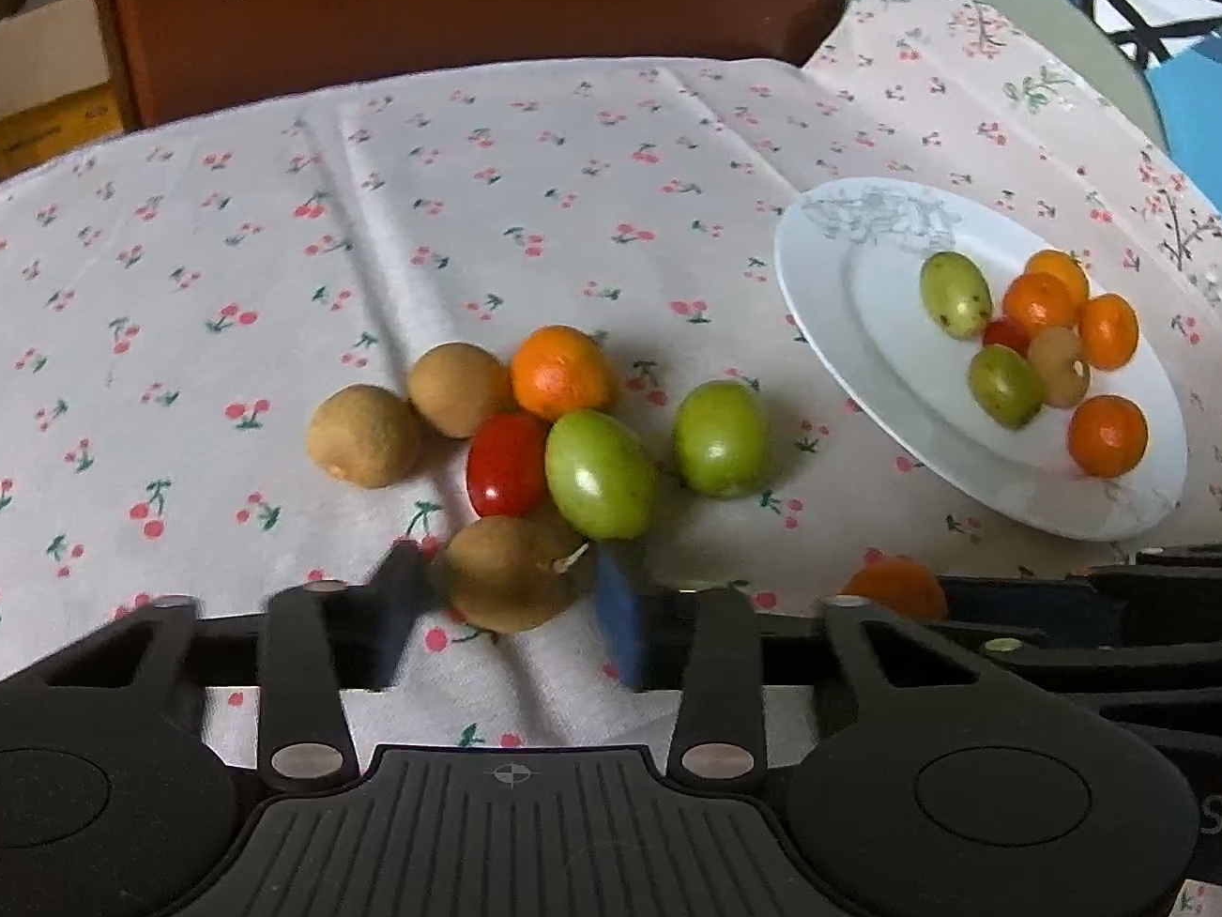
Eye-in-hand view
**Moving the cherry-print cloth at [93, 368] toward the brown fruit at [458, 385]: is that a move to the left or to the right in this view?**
right

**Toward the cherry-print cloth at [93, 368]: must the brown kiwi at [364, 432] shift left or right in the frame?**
left

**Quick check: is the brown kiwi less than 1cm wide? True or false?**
false

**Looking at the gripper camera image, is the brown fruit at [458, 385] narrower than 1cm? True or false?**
false

